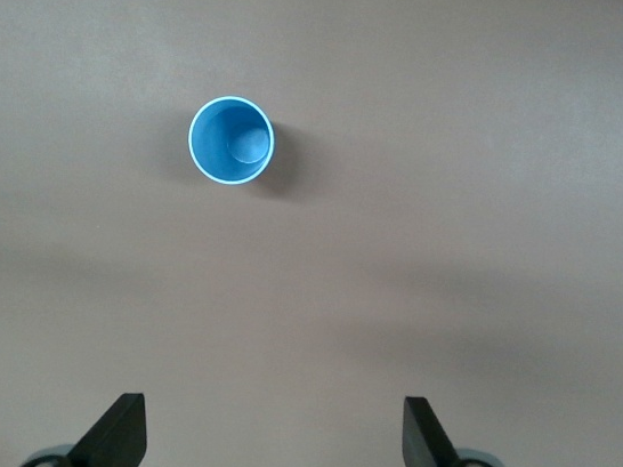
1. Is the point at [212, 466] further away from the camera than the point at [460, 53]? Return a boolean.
True
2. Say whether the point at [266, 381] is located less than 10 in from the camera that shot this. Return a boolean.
False
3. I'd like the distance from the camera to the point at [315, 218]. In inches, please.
20 in.
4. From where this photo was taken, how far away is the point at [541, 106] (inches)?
19 in.
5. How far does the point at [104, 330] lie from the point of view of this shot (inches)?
22 in.
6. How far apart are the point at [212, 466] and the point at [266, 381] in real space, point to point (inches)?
6 in.
